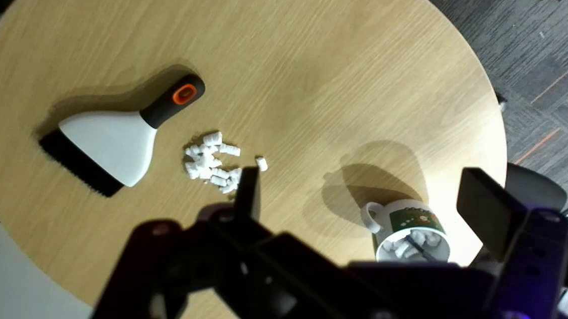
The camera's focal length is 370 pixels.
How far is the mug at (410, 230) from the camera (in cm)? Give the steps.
True span: about 11.1 cm
Endpoints: (369, 230), (443, 230)
Apparent span = 443 - 369 = 74 px
Distance = focal length * true span / apparent span = 370 * 11.1 / 74 = 55.5 cm
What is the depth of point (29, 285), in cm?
90.2
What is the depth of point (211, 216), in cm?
11.6
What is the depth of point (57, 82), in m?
0.545
